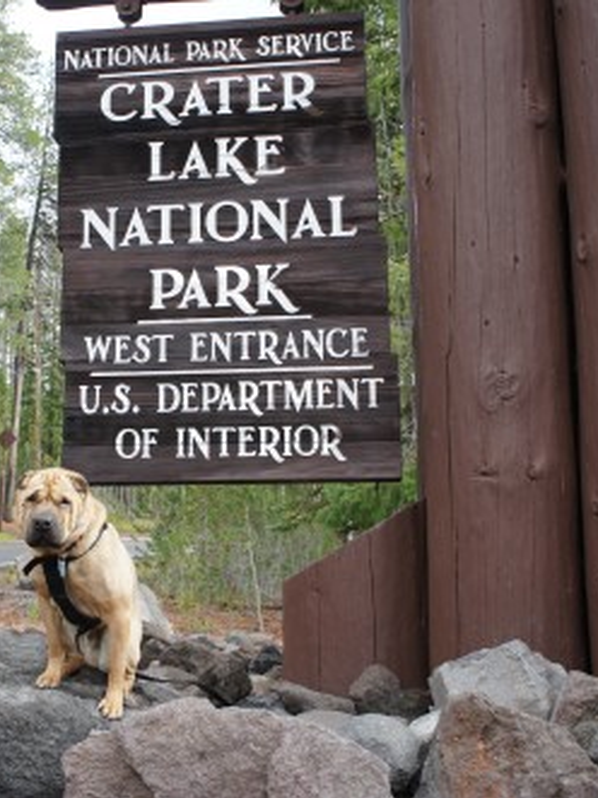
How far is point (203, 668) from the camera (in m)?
3.63
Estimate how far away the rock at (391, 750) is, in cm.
290.2
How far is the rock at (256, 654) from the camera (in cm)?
467.6
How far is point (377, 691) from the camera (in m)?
3.59
